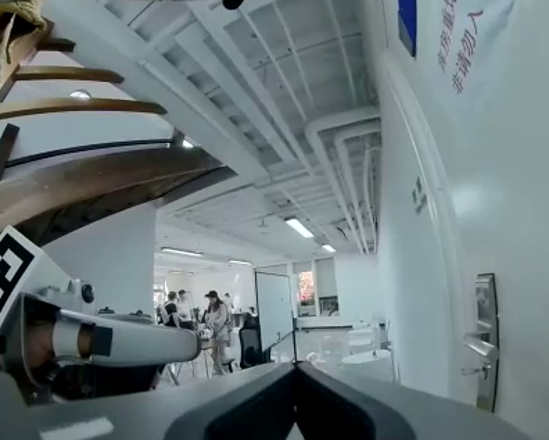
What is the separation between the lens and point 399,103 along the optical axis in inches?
26.78

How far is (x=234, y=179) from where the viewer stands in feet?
7.392

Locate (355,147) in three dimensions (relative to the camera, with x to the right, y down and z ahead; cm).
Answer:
(70.7, -66.7, 180.7)

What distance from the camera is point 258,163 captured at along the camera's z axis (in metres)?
2.035

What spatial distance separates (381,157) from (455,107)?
1.504m

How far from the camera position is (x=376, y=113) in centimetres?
128.1

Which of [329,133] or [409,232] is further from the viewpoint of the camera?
[329,133]

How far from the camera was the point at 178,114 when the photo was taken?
4.587 feet

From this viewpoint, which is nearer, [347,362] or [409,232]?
[409,232]

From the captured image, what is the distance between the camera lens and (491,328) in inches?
9.36

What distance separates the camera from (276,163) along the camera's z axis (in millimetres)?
2089

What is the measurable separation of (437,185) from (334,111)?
107.5cm

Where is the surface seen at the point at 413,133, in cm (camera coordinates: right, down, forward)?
(45.3, -30.9, 61.5)

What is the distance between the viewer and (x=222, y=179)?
2295mm

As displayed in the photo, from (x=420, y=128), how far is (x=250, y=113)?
3.716 ft

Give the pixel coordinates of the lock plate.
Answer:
(485, 360)

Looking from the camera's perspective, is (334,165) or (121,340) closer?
(121,340)

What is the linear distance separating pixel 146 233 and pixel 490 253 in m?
3.009
